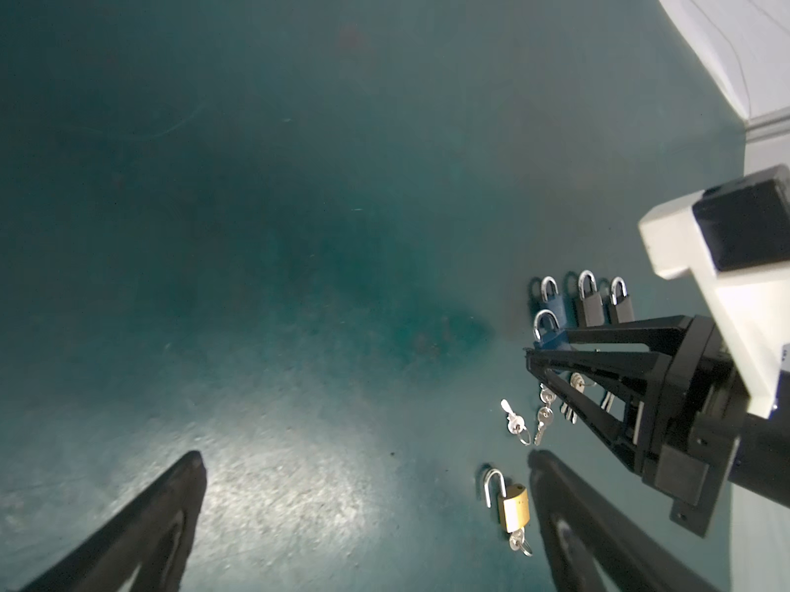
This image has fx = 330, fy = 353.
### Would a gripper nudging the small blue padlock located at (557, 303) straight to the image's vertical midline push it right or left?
left

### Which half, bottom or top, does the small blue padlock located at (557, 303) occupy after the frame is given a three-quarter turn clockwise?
top

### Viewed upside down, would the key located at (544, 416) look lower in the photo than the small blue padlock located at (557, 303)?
no

